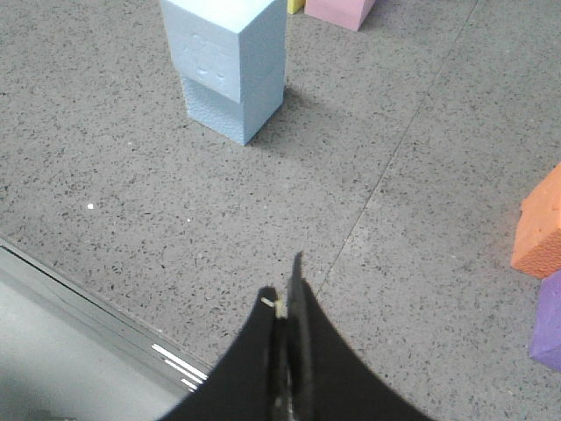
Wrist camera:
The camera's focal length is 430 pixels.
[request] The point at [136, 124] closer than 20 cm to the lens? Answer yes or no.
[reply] No
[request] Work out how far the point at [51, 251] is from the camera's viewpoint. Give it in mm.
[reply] 303 mm
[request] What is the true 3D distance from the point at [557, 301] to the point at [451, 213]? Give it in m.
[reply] 0.09 m
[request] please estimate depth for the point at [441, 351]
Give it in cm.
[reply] 28 cm
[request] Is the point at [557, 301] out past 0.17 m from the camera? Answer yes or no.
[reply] Yes
